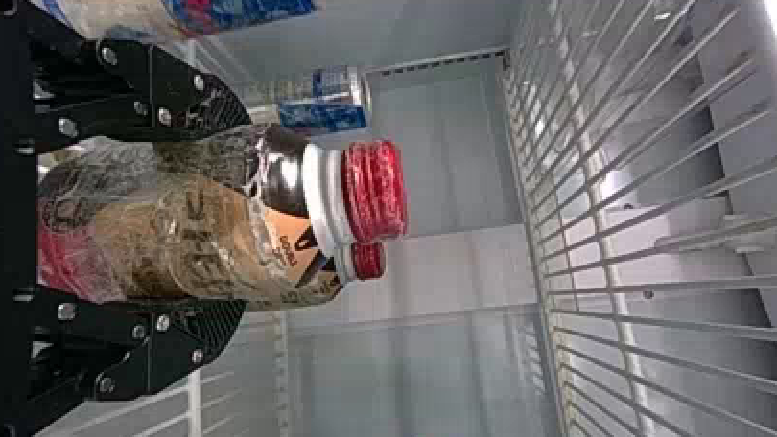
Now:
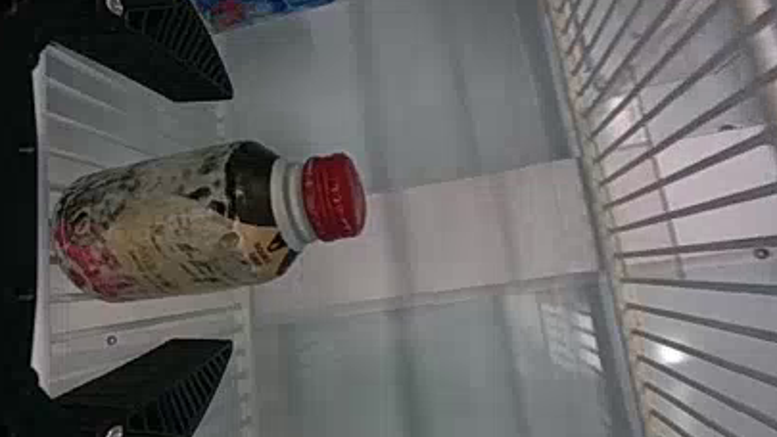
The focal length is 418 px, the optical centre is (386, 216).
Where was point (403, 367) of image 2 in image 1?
[398, 370]
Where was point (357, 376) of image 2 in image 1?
[364, 377]
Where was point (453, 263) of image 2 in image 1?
[437, 295]
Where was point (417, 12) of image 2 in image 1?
[416, 111]
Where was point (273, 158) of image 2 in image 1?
moved
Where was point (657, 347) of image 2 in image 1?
[572, 357]
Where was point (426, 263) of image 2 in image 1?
[418, 294]
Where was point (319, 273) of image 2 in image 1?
[339, 298]
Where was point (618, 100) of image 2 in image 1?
[551, 186]
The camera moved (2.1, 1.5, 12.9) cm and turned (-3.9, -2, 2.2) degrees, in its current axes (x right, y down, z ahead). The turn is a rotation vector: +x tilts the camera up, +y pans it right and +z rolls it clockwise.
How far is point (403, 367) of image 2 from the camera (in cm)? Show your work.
Match in image 1: (398, 370)
Lens distortion: small
Corrected for the turn = (398, 370) rotated by (3.9, 2, -2.2) degrees = (417, 338)
Shift in y = 338 - 367 = -29 px
Pixels from centre = 338 - 216 = 122 px
Depth = (focal length * move down - pixels from centre * move ahead) / shift = (418 * 1.5 - 122 * 12.9) / (-29) = (627 - 1573.8) / (-29) = -946.8 / (-29) = 32.6 cm
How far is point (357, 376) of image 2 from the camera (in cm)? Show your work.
Match in image 1: (364, 377)
Lens distortion: small
Corrected for the turn = (364, 377) rotated by (3.9, 2, -2.2) degrees = (384, 345)
Shift in y = 345 - 376 = -31 px
Pixels from centre = 345 - 216 = 129 px
Depth = (focal length * move down - pixels from centre * move ahead) / shift = (418 * 1.5 - 129 * 12.9) / (-31) = (627 - 1664.1) / (-31) = -1037.1 / (-31) = 33.5 cm
